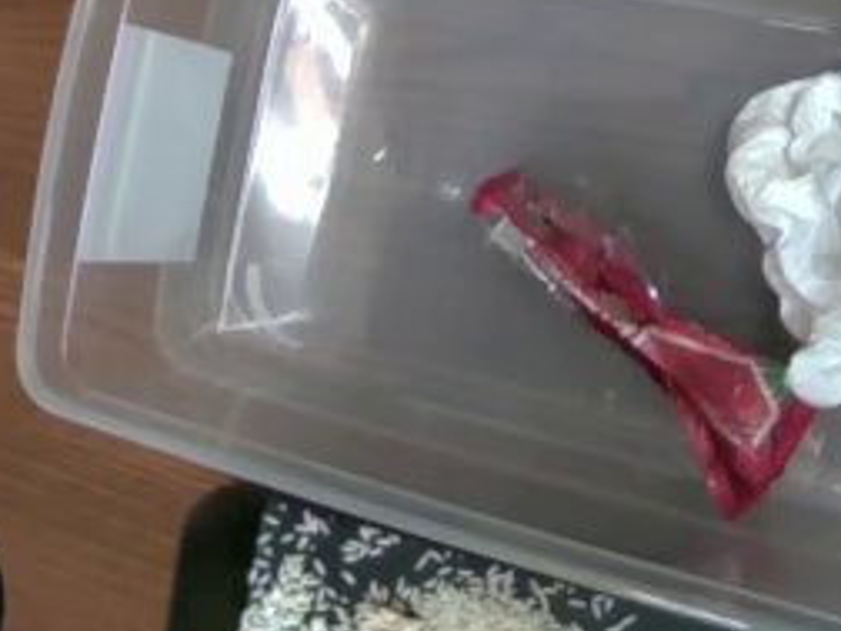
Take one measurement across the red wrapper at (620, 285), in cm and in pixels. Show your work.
Actual size ≈ 13.0 cm
Edge pixels: (524, 174), (781, 473)
Size in pixels = √((781 - 524)² + (473 - 174)²) = 394 px
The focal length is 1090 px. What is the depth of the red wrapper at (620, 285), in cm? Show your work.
Distance from the camera = focal length · actual size / size in pixels = 1090 · 13.0 / 394 = 36.0 cm
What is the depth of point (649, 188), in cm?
39.1
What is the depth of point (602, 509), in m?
0.380
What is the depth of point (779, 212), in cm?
32.7
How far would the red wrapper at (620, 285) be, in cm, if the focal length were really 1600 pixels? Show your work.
Distance from the camera = focal length · actual size / size in pixels = 1600 · 13.0 / 394 = 52.8 cm
